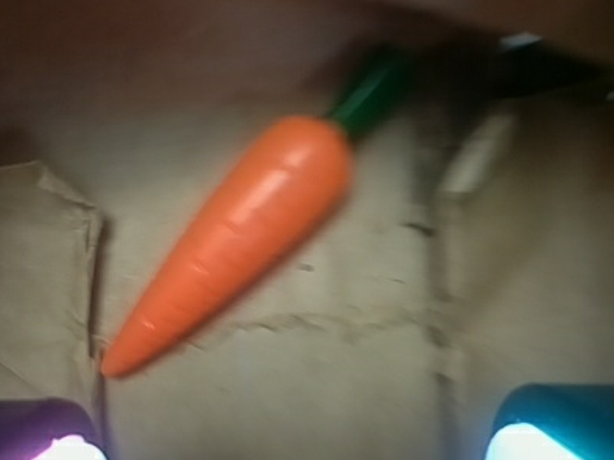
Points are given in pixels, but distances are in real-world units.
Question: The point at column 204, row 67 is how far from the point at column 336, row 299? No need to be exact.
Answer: about 8 centimetres

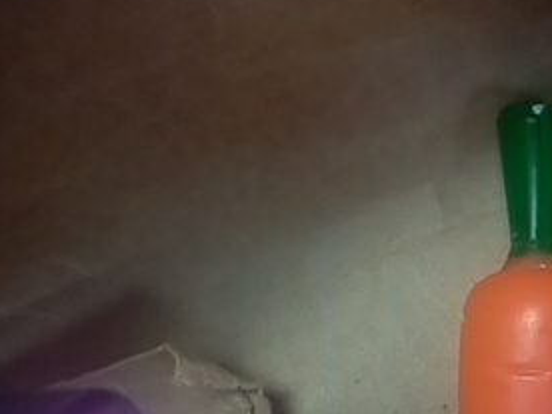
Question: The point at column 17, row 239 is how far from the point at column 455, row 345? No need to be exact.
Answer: about 9 centimetres

